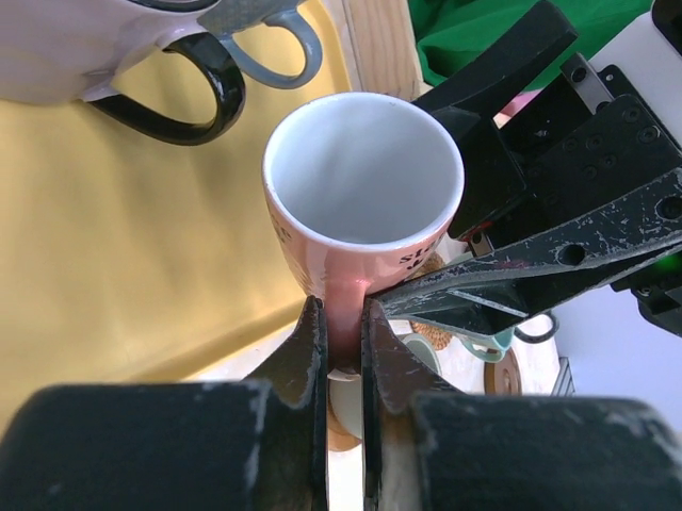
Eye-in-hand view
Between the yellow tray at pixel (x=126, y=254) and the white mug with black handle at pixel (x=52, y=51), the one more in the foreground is the white mug with black handle.
